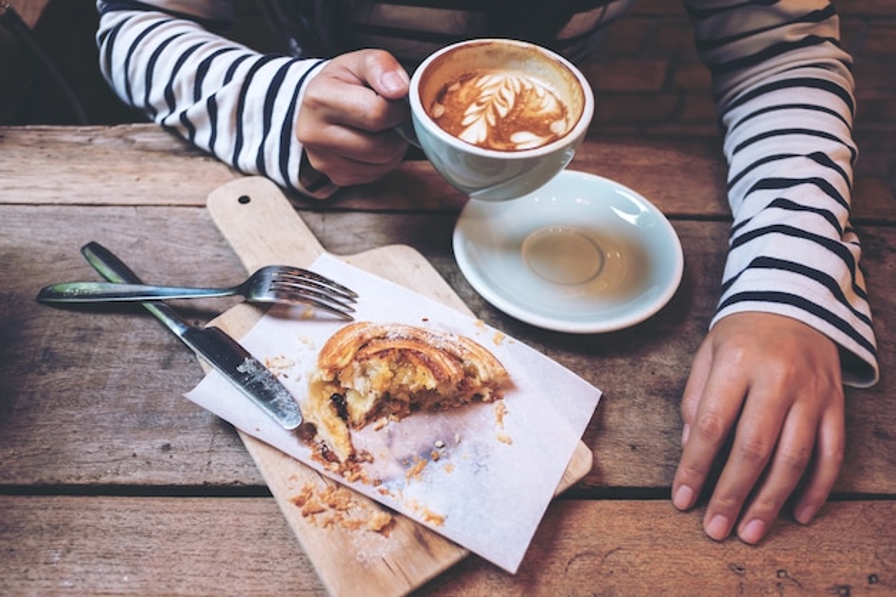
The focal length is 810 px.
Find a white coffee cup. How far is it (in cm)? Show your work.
Location: (487, 161)
Endpoints: (411, 115), (590, 120)
Size in the image = √((590 - 411)² + (120 - 115)²) = 179 px
True size ≈ 10.4 cm
Depth = focal length × true size / size in the image = 810 × 10.4 / 179 = 47.1 cm
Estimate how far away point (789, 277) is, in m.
0.495
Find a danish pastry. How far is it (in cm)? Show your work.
Location: (394, 378)
Endpoints: (308, 397), (495, 358)
Size in the image = √((495 - 308)² + (397 - 358)²) = 191 px
True size ≈ 11.1 cm
Depth = focal length × true size / size in the image = 810 × 11.1 / 191 = 47.1 cm
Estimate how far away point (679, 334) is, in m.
0.519
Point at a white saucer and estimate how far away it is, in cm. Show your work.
Location: (571, 254)
Endpoints: (454, 245), (683, 265)
Size in the image = √((683 - 454)² + (265 - 245)²) = 230 px
True size ≈ 15.6 cm
Depth = focal length × true size / size in the image = 810 × 15.6 / 230 = 54.9 cm
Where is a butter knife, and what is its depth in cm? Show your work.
Location: (208, 345)
Endpoints: (85, 245), (299, 420)
Size in the image = √((299 - 85)² + (420 - 245)²) = 276 px
True size ≈ 16.1 cm
Depth = focal length × true size / size in the image = 810 × 16.1 / 276 = 47.3 cm
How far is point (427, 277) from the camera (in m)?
0.538
